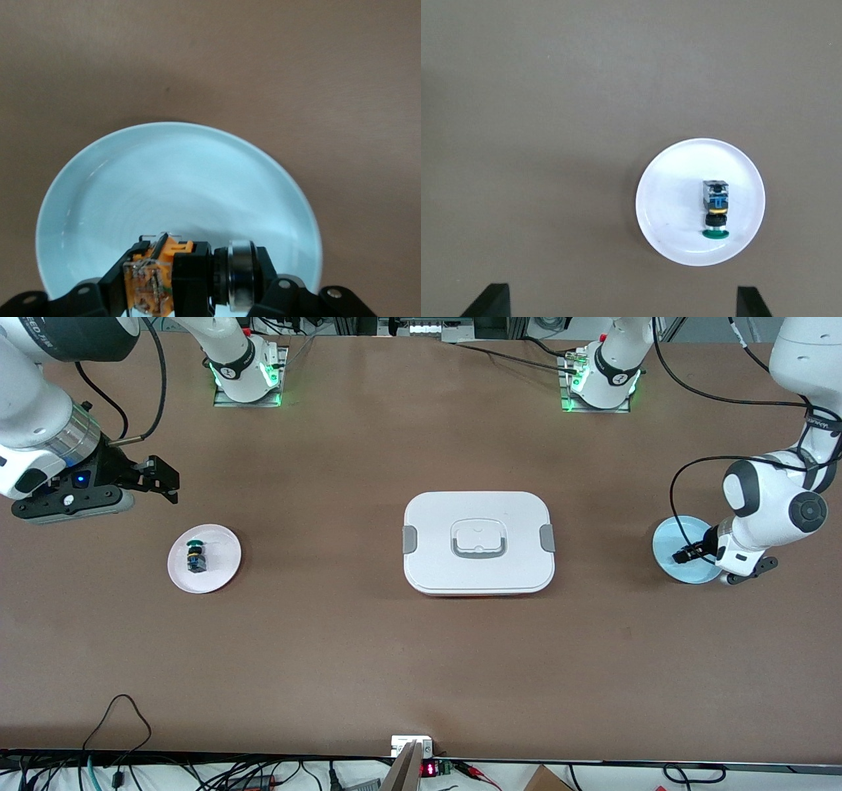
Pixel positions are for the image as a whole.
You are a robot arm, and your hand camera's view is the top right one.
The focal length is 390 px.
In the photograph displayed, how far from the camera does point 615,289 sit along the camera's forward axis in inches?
22.67

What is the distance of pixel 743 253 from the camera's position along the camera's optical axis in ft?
1.868

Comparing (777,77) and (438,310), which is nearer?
(777,77)

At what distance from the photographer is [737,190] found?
55.2 cm

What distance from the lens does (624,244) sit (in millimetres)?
567

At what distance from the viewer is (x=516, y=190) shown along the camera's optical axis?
0.558 metres

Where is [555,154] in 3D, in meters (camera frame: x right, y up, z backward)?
(-0.106, 0.005, -0.551)

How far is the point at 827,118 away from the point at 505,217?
48.5 centimetres

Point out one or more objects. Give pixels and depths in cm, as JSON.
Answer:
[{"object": "white plate", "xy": [675, 202], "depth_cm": 55.6}]

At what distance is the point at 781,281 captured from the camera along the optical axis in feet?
1.885

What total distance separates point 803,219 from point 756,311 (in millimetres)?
490

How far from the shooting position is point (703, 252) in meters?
0.565

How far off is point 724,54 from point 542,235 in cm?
36.4

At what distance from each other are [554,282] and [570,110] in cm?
25.2

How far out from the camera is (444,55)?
535mm

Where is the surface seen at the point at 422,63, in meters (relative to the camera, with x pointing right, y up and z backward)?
(-0.283, 0.129, -0.536)
